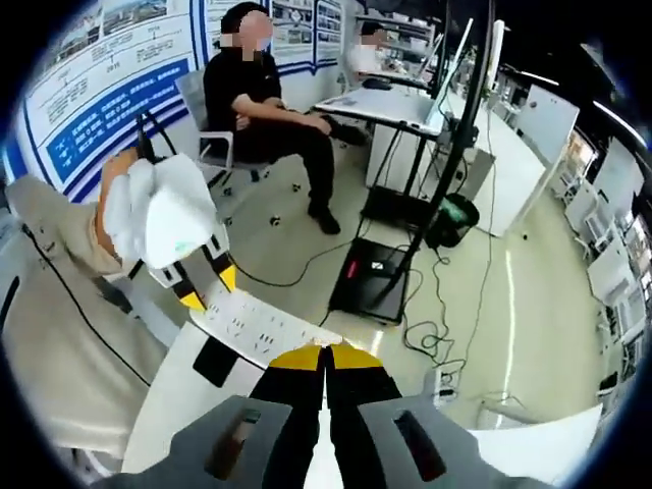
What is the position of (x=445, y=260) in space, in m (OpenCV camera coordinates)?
(0.753, 0.077, 1.193)

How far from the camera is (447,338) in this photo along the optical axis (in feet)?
2.96

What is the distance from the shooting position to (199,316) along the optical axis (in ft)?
0.77

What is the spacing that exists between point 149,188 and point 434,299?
122.2cm

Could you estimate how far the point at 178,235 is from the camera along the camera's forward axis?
0.376 ft

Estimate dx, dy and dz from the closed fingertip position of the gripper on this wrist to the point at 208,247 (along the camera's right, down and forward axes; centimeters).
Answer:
(-13.6, -5.6, 7.8)

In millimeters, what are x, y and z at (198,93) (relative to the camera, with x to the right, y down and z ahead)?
(-659, -803, 746)

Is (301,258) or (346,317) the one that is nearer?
(346,317)

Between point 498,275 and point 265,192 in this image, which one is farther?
point 265,192

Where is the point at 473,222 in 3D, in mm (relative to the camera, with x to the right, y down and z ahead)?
(892, -154, 1068)

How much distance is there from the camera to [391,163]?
1339 millimetres

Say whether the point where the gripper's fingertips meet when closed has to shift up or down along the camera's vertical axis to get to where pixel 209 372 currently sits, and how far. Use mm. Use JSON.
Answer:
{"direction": "down", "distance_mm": 100}

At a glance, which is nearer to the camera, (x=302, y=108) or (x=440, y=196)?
(x=440, y=196)

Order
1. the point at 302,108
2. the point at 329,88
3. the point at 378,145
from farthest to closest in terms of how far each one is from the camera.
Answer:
the point at 329,88, the point at 302,108, the point at 378,145

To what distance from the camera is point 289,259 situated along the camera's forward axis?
1198 mm

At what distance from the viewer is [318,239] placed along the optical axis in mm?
1282

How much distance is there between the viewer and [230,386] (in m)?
0.20

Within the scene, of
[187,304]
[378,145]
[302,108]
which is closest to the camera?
[187,304]

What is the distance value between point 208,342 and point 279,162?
5.951 feet

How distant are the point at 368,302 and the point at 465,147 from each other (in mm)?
782

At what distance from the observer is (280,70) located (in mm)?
1692

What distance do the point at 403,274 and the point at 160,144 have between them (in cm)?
168.1

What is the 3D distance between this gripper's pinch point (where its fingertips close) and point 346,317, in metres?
0.92

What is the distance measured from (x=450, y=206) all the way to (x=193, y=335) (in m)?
1.28

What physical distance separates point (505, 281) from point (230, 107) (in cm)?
192.7

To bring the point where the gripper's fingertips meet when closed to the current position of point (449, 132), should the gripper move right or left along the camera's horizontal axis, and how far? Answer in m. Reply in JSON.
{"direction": "right", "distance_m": 0.266}

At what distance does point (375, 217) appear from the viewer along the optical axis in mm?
1377
